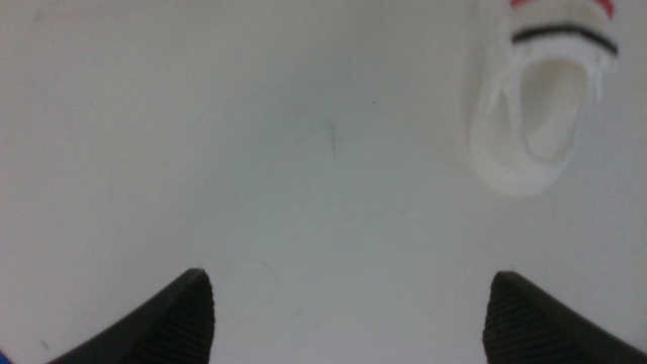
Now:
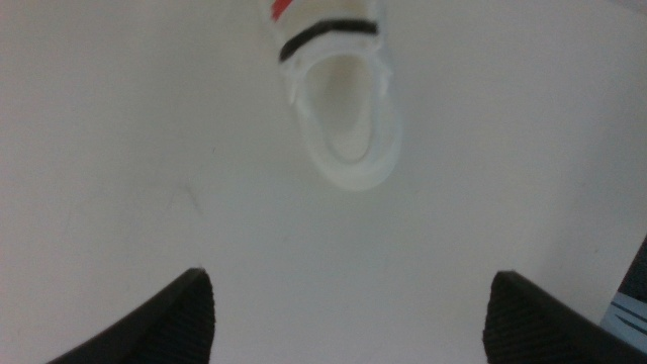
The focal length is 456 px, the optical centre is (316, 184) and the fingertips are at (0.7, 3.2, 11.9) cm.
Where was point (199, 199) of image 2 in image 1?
[338, 142]
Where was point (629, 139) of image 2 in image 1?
out of view
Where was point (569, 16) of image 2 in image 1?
out of view
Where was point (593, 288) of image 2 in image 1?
out of view
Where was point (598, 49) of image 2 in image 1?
out of view
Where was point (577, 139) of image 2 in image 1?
out of view
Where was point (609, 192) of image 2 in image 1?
out of view
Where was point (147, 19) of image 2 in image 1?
out of view
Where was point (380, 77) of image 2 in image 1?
[590, 97]
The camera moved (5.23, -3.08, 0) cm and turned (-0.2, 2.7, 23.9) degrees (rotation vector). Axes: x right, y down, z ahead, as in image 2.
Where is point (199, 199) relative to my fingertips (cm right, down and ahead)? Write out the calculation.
Match in image 1: (338, 142)
Lens distortion: small
With the camera's turn undone = (338, 142) rotated by (0.2, -2.7, -23.9) degrees = (298, 140)
Disparity in x = 298 - 199 = 99 px
Pixels from centre = 298 - 316 = -18 px
Depth = (focal length * move right - pixels from centre * move ahead) / disparity = (456 * 5.23 - (-18) * 0) / 99 = (2384.88 - 0) / 99 = 2384.88 / 99 = 24.1 cm
Right of the camera = (x - centre x) * depth / focal length = (199 - 316) * 24.1 / 456 = -6.2 cm
Down from the camera = (y - centre y) * depth / focal length = (199 - 184) * 24.1 / 456 = 0.8 cm
From the fingertips = (right, down, depth) - fingertips = (-6.2, 0.8, 24.1) - (0.7, 3.2, 11.9) = (-6.9, -2.4, 12.2) cm
Would closing now pinch that exact spot? no
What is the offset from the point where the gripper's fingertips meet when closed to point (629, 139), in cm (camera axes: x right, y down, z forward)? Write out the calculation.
Match in image 1: out of view, so can't triangulate
Estimated depth: about 21.1 cm
Right of the camera = (x - centre x) * depth / focal length = (629 - 316) * 21.1 / 456 = 14.5 cm
Down from the camera = (y - centre y) * depth / focal length = (139 - 184) * 21.1 / 456 = -2.1 cm
From the fingertips = (right, down, depth) - fingertips = (14.5, -2.1, 21.1) - (0.7, 3.2, 11.9) = (13.8, -5.3, 9.2) cm
Would closing now pinch that exact spot? no
